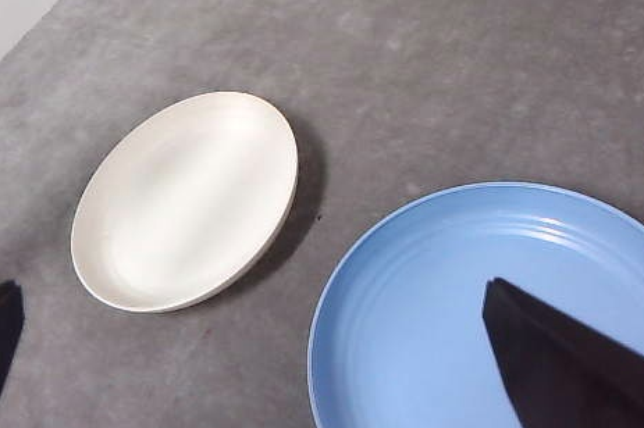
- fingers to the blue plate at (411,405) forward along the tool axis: 0.158 m
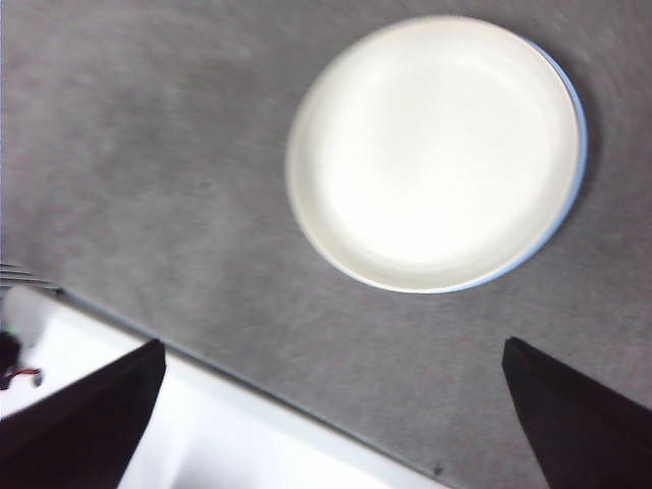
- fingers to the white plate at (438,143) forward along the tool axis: 0.252 m
